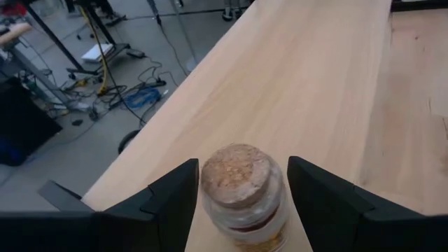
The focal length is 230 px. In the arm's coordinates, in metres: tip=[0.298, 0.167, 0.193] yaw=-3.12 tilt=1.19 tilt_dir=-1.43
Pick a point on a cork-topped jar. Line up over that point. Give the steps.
Cork-topped jar: pixel (241, 185)
Going straight down, the gripper lands at: (246, 167)
Error right in the picture: about 0.001 m
Error up in the picture: about -0.019 m
Picture right, in the arm's axes = (cos(yaw), sin(yaw)) = (cos(-3.12), sin(-3.12)) = (-1.000, -0.022)
Picture up, in the arm's axes = (-sin(yaw), cos(yaw)) = (0.022, -1.000)
Move = error right * picture right + error up * picture up = 0.001 * (-1.000, -0.022) + (-0.019) * (0.022, -1.000) = (-0.001, 0.019) m
Goal = tip + move = (0.298, 0.167) + (-0.001, 0.019) = (0.297, 0.186) m
Distance to move = sqrt((-0.001)^2 + 0.019^2) = 0.019 m
Lined up before moving (within 0.02 m)? 0.019 < 0.02, so yes
